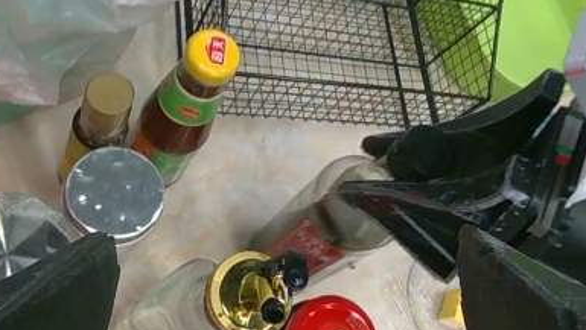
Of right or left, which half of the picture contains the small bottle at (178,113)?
left
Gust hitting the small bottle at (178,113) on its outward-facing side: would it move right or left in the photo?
right
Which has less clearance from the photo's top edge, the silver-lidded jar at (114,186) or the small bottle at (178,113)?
the small bottle
